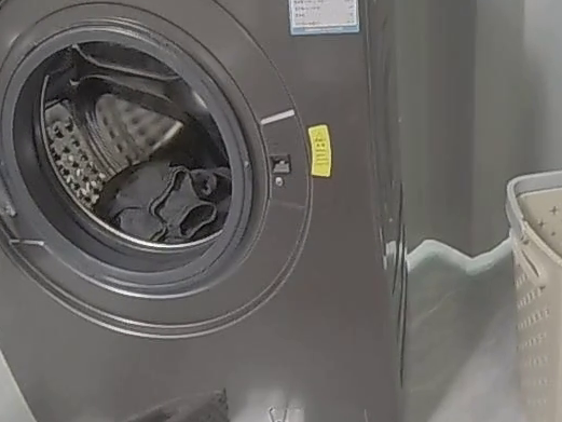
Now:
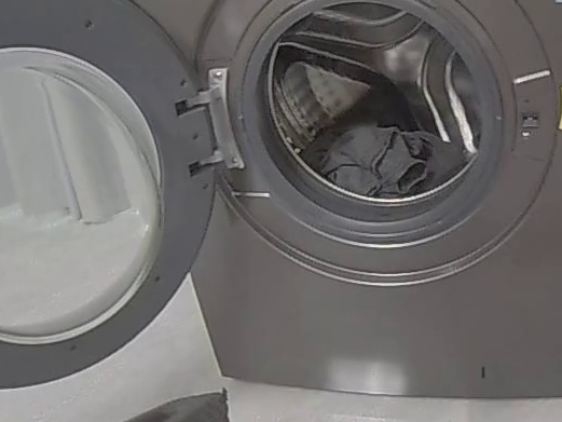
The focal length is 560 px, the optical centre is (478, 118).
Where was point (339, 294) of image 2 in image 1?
[122, 344]
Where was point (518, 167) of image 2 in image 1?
[276, 215]
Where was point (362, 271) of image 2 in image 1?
[141, 321]
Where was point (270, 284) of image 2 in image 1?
[58, 332]
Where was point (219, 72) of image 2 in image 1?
out of view
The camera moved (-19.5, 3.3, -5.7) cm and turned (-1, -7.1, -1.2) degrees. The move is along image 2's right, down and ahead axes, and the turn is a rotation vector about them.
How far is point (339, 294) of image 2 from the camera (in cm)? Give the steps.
Same point in image 1: (122, 344)
Lens distortion: too large to triangulate
Estimated depth ≈ 73.7 cm
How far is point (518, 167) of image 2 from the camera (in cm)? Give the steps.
Same point in image 1: (276, 215)
Lens distortion: too large to triangulate
Estimated depth ≈ 66.8 cm
